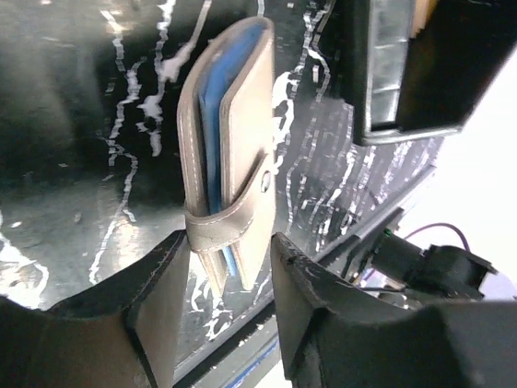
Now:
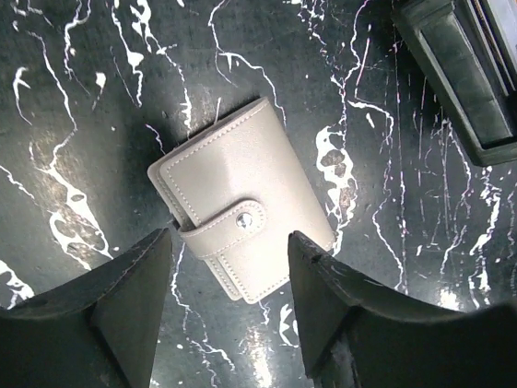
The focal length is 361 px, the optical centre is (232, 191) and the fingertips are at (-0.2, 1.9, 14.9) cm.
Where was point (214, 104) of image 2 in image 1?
[200, 4]
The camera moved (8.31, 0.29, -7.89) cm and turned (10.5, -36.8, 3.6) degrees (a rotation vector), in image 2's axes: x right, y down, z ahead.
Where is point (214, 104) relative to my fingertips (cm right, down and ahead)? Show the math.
In image 1: (200, 4)
Lens distortion: small
Corrected for the turn = (200, 4) rotated by (-10.5, 36.8, -3.6) degrees = (436, 57)
Parallax in x = 436 - 214 = 222 px
Pixels from centre = 436 - 232 = 204 px
Depth = (focal length · move right - pixels from centre · move ahead) / parallax = (361 · 8.31 - 204 · (-7.89)) / 222 = (2999.91 - (-1609.56)) / 222 = 4609.47 / 222 = 20.8 cm
Right of the camera = (x - centre x) · depth / focal length = (214 - 232) · 20.8 / 361 = -1.0 cm
Down from the camera = (y - centre y) · depth / focal length = (104 - 191) · 20.8 / 361 = -5.0 cm
From the fingertips = (right, down, depth) - fingertips = (-1.0, -5.0, 20.8) - (-0.2, 1.9, 14.9) = (-0.8, -6.9, 5.9) cm
Between the fingers? no
